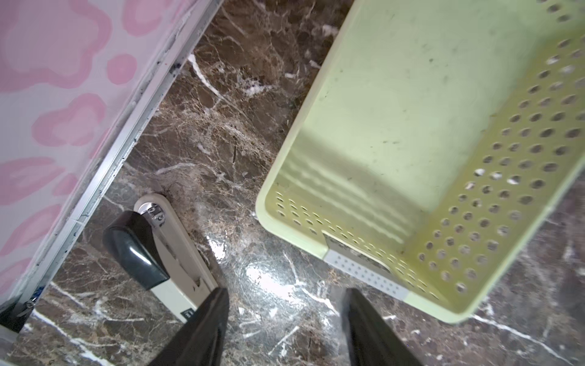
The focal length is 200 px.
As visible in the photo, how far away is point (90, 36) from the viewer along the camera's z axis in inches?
6.08

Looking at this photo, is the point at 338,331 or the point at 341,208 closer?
the point at 341,208

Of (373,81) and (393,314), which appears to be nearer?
(373,81)

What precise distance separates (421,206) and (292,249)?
0.16 metres

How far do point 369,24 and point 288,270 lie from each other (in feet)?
0.88

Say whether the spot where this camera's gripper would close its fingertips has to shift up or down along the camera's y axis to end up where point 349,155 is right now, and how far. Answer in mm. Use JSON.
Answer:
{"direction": "up", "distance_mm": 78}

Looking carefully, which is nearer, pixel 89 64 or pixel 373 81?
pixel 89 64

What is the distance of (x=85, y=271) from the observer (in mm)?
230

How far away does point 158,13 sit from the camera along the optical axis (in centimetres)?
18.7

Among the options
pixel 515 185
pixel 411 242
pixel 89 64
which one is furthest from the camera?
pixel 411 242

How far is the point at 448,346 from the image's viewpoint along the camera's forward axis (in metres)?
0.29

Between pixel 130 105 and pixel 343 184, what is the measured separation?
0.23 metres

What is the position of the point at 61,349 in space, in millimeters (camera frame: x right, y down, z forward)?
(-272, 188, 245)

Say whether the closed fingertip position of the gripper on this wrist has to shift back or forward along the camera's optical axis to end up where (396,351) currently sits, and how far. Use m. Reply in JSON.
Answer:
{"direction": "back", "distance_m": 0.034}

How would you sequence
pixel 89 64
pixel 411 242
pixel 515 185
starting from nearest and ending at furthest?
pixel 89 64 → pixel 515 185 → pixel 411 242

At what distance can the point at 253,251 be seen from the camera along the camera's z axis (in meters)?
0.24

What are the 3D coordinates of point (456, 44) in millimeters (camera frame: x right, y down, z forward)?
(180, -137, 217)

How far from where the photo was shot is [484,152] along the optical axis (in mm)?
230

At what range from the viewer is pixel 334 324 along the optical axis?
27.0 cm

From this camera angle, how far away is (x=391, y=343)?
0.06 meters

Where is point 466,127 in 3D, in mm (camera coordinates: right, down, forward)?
(206, -59, 235)

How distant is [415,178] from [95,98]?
339 millimetres

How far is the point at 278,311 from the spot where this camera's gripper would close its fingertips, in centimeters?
19.5

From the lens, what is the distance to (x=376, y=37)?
20.9 centimetres

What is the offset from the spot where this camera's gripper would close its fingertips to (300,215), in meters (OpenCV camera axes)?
(0.011, -0.022, 0.091)

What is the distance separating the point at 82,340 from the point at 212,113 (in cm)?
30.0

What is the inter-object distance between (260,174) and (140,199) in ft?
0.42
